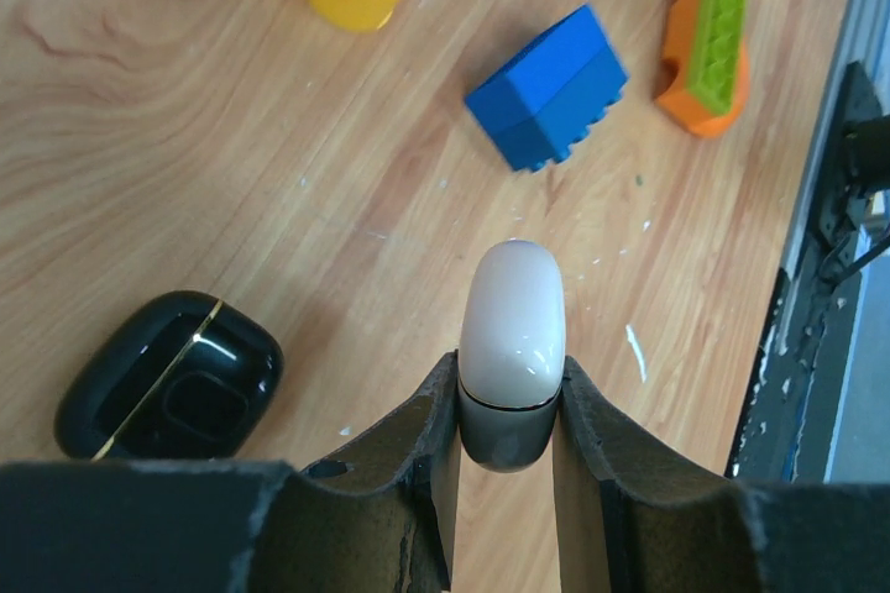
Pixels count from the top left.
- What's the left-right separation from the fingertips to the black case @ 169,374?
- Left 0.090 m
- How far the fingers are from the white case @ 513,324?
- 0.040 m
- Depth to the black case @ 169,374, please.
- 0.140 m
